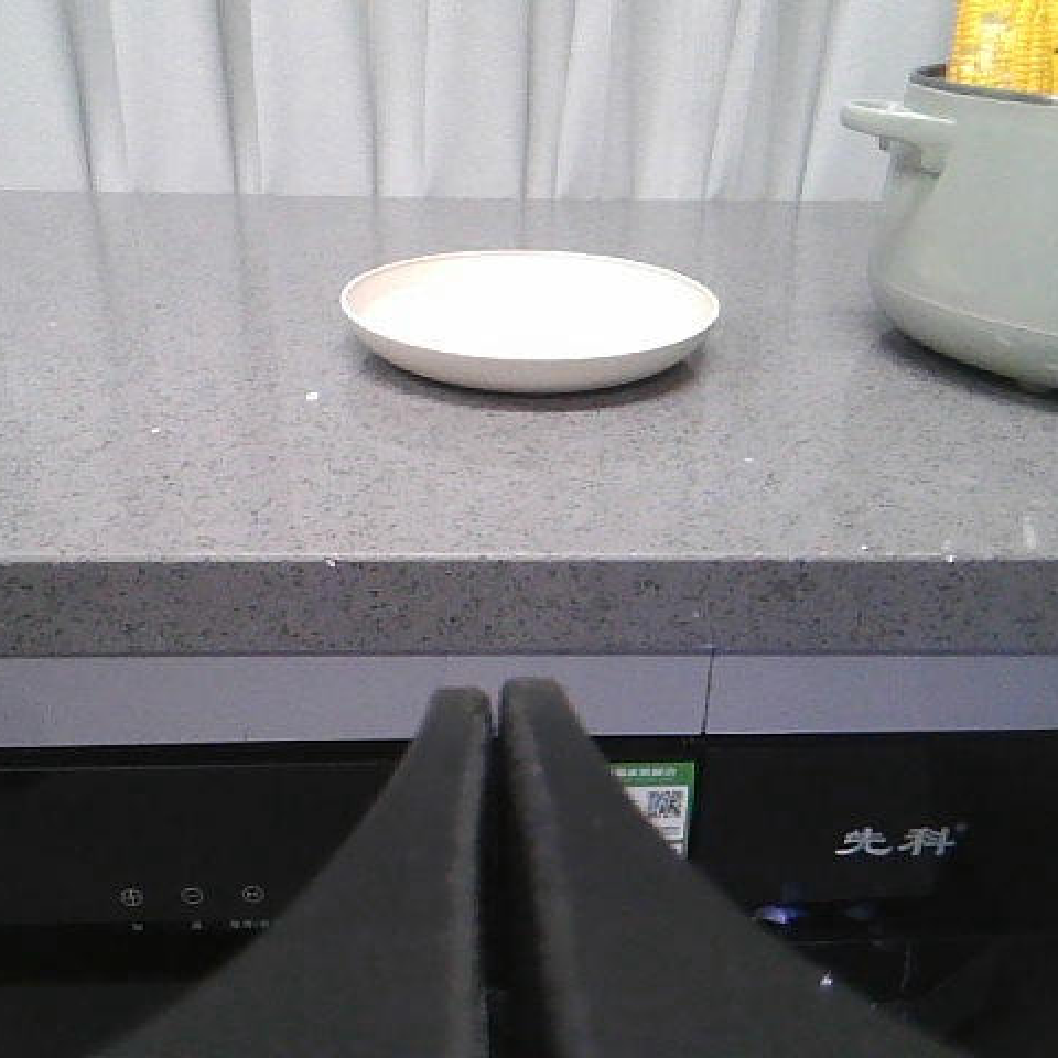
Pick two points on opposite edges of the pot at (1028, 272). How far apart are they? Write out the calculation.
True size ≈ 12.2 cm
Edge pixels: (1015, 378), (1052, 98)
Size in pixels = √((1052 − 1015)² + (378 − 98)²) = 282 px
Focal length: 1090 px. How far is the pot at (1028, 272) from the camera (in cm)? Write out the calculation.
Distance = focal length × true size ÷ size in pixels = 1090 × 12.2 ÷ 282 = 47.2 cm
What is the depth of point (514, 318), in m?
0.609
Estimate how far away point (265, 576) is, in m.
0.381
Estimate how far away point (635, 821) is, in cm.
8.6
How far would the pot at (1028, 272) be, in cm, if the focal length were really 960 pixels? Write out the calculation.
Distance = focal length × true size ÷ size in pixels = 960 × 12.2 ÷ 282 = 41.5 cm
